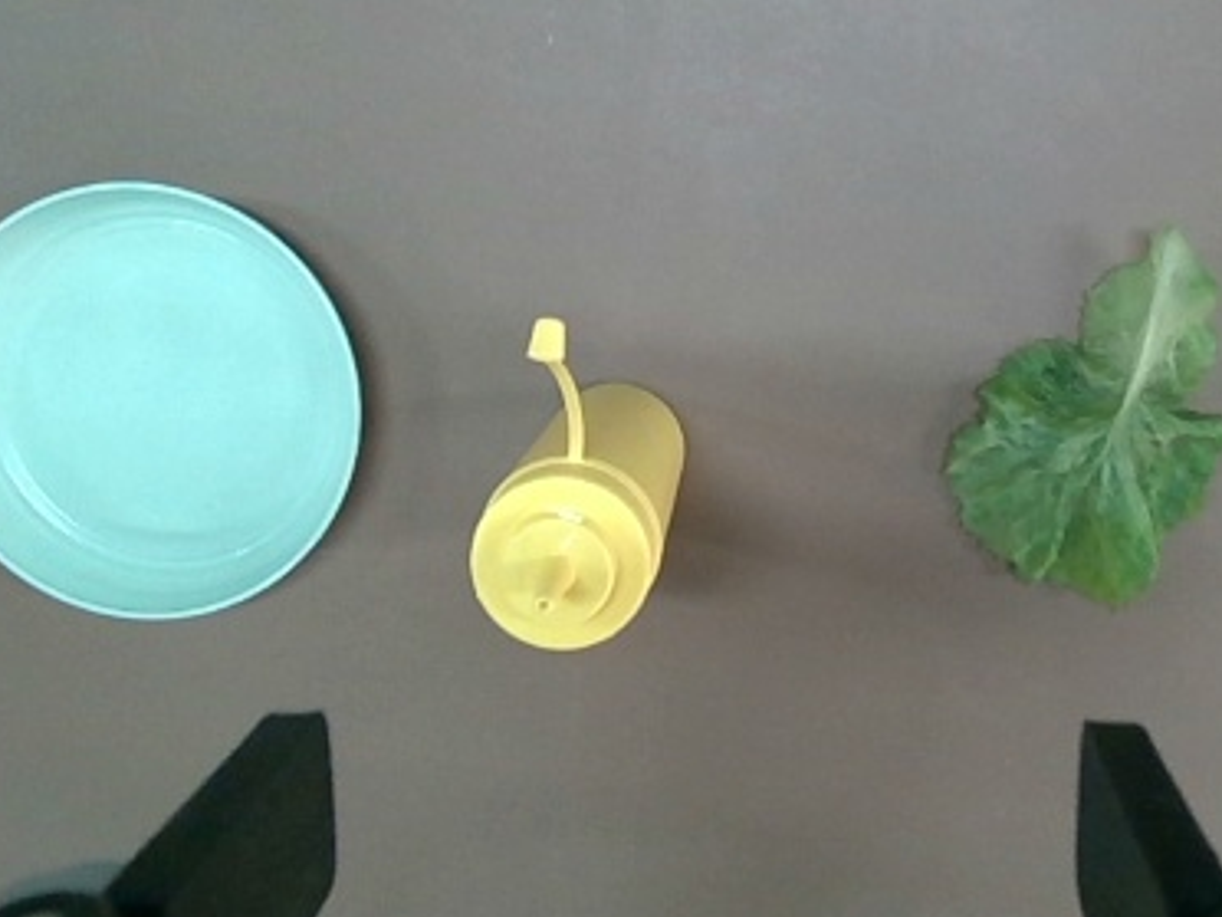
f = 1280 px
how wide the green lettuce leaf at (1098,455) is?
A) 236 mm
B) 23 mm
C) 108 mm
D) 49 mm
C)
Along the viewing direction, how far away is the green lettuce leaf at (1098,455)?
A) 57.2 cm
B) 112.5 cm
A)
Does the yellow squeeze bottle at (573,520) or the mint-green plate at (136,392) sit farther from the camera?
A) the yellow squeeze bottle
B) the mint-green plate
B)
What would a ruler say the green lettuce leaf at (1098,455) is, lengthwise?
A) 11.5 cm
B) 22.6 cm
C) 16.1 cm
C)
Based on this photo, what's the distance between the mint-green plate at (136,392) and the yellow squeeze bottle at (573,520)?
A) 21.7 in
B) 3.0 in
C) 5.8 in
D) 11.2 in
D)
